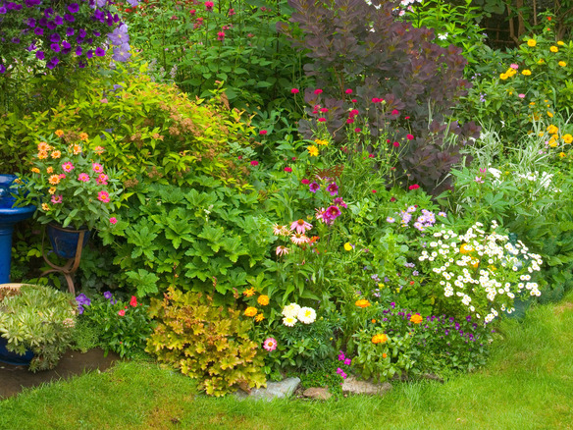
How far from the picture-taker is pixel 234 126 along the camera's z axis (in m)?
4.44

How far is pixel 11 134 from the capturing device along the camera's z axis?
3.96m

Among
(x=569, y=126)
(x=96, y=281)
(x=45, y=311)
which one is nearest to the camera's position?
(x=45, y=311)

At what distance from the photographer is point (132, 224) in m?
3.96

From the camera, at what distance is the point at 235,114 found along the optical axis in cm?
446

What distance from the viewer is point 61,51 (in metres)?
3.73

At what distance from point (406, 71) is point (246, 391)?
2.75m

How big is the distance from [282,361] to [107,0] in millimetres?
2249

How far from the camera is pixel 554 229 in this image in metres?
4.86

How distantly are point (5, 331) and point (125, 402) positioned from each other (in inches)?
25.6

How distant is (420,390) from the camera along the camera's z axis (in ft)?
11.9

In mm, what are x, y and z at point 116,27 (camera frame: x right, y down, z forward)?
(-978, -1074, 3909)

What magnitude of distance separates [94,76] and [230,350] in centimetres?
193

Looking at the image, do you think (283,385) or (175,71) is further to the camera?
(175,71)

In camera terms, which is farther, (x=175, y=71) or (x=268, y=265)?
(x=175, y=71)

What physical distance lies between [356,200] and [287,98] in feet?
5.67

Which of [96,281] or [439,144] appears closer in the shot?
[96,281]

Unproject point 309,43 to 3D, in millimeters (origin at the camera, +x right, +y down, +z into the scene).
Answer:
(171, -1267, 5010)

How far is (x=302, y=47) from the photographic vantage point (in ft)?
16.9

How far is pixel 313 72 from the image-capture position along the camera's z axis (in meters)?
5.15

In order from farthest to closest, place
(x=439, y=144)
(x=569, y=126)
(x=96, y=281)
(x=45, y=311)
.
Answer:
(x=569, y=126), (x=439, y=144), (x=96, y=281), (x=45, y=311)

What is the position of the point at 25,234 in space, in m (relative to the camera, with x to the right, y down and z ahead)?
(-1.61, 0.12, 4.19)

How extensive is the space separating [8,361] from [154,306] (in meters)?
0.78
